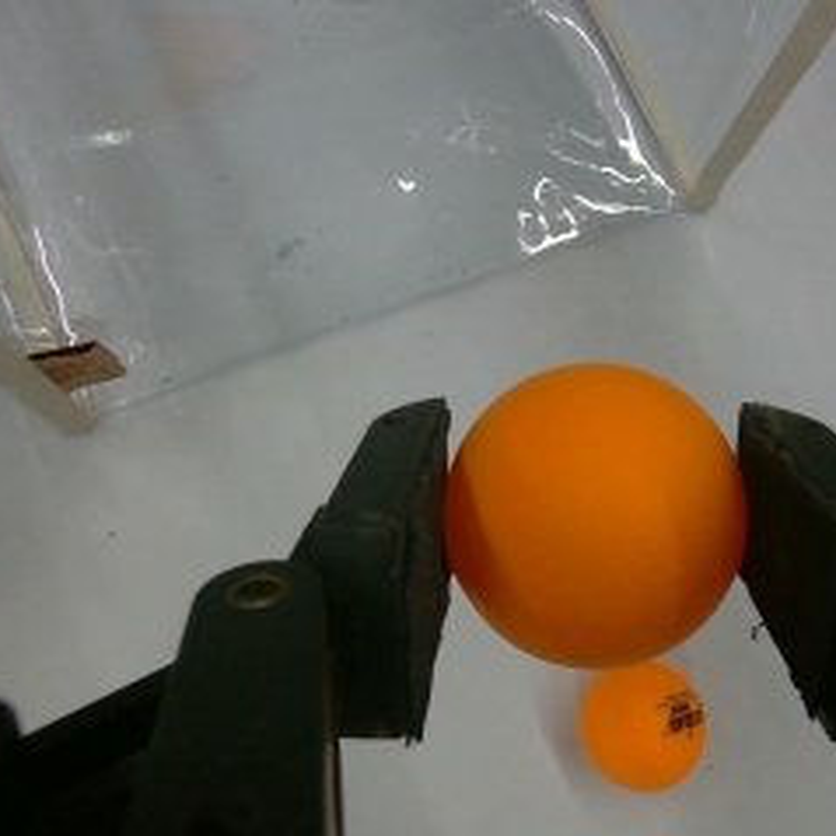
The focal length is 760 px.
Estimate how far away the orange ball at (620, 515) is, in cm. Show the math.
Actual size ≈ 3.5 cm
Endpoints: (445, 515), (746, 515)
Size in the image = 746 - 445 = 301 px
Distance = focal length · actual size / size in the image = 760 · 3.5 / 301 = 8.8 cm
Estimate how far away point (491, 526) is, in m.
0.084
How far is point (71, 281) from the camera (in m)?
0.264
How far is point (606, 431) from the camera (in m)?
0.084
